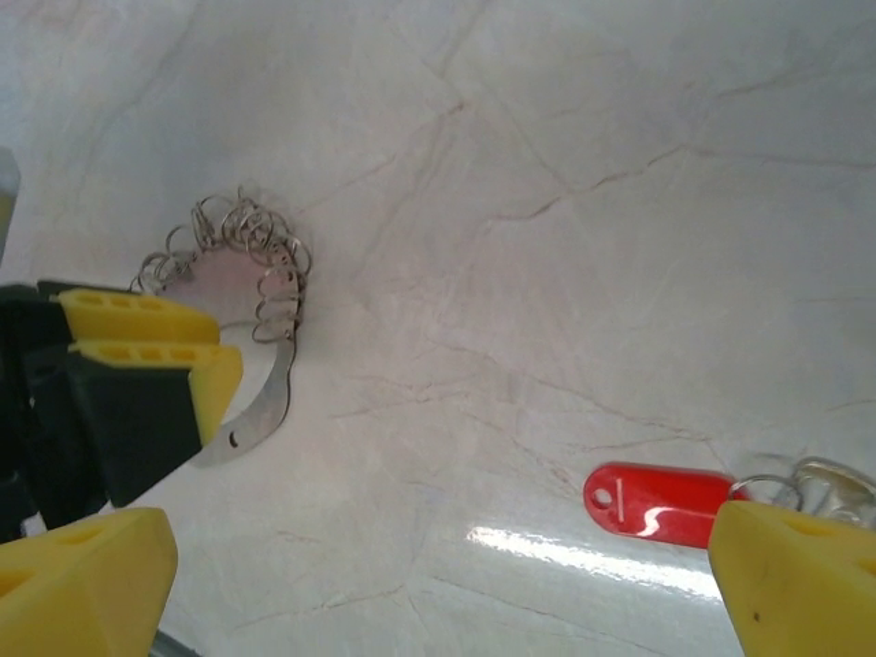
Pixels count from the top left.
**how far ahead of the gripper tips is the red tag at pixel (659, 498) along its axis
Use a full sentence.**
The remaining forward travel before the fingers are even with the red tag at pixel (659, 498) is 0.056 m.

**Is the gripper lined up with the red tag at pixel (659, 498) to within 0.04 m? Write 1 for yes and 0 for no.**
0

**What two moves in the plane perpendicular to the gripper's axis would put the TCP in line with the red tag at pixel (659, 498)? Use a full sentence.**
To line the gripper up with the red tag at pixel (659, 498) in its own frame, it should move 0.068 m to the right and 0.046 m down.

